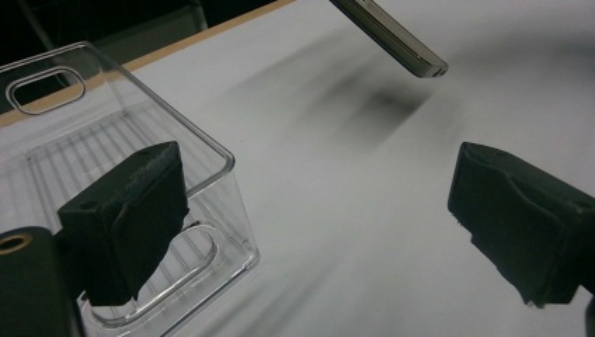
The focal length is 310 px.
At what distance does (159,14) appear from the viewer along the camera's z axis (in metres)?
1.72

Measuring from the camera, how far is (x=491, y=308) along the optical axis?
0.14 meters

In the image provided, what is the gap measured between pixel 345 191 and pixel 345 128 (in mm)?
73

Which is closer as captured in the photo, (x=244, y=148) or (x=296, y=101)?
(x=244, y=148)

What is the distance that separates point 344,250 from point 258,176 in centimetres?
8.8

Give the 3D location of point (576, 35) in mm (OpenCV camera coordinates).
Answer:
(321, -153, 349)

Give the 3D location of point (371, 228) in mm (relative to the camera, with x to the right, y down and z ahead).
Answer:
(45, 36, 184)

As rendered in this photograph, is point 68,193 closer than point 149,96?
No

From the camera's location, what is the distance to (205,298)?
6.37 inches

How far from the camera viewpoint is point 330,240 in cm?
18.1

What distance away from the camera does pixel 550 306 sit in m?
0.14

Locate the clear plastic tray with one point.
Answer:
[142,141]

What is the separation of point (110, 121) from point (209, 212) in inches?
9.69

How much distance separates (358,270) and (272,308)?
0.05m

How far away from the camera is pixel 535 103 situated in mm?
261

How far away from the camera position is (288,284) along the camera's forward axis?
0.537 ft

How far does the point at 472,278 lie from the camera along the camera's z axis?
0.15 meters

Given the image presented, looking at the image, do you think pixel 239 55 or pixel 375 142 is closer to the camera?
pixel 375 142
